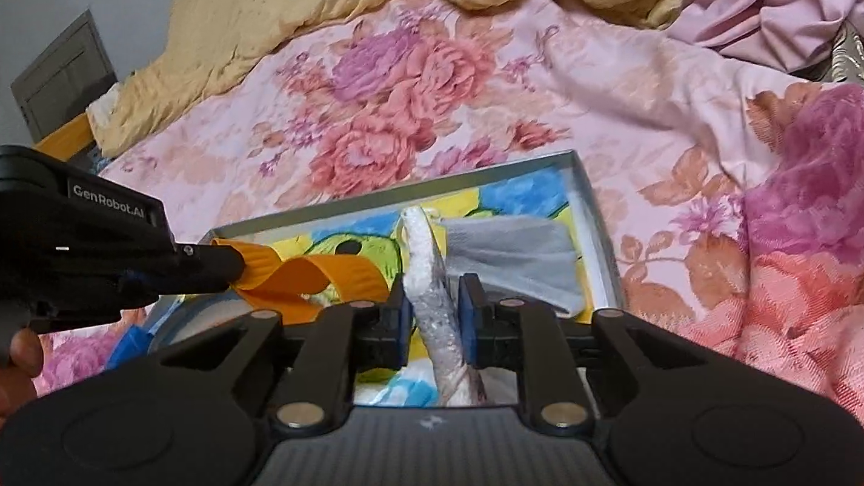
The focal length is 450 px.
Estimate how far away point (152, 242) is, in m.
0.146
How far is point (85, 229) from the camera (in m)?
0.125
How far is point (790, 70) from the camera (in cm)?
24.6
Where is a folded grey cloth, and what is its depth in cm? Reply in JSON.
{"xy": [514, 258], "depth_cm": 24.2}
